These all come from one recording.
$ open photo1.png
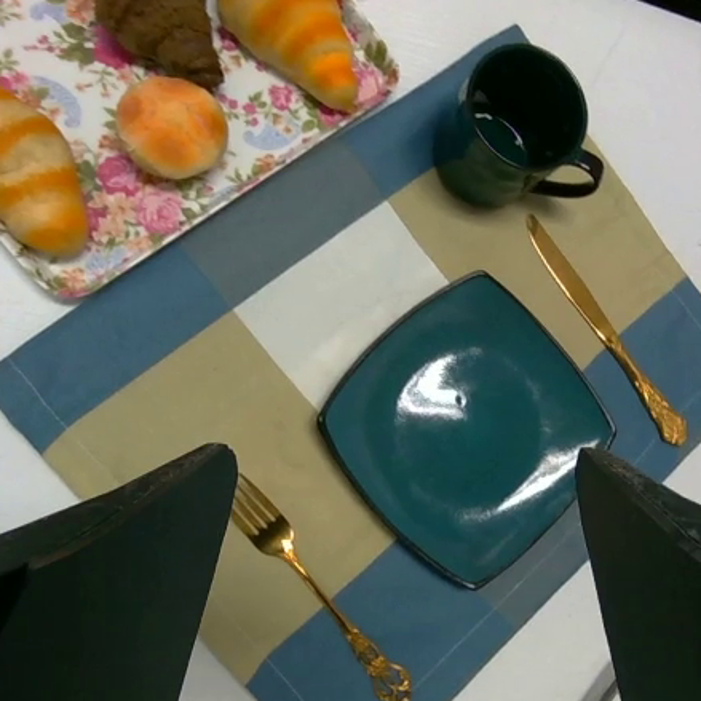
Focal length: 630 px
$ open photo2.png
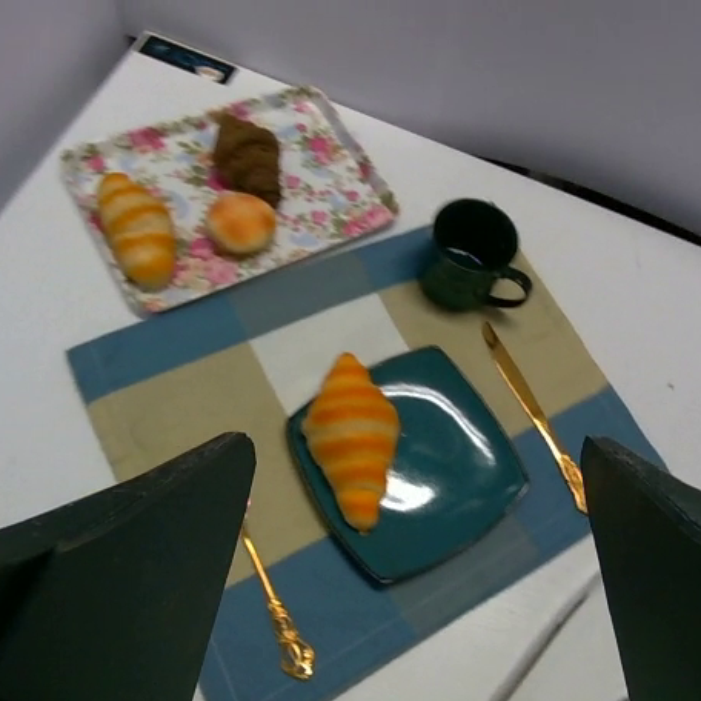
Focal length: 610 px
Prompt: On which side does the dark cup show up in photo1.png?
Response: right

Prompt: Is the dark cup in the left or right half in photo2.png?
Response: right

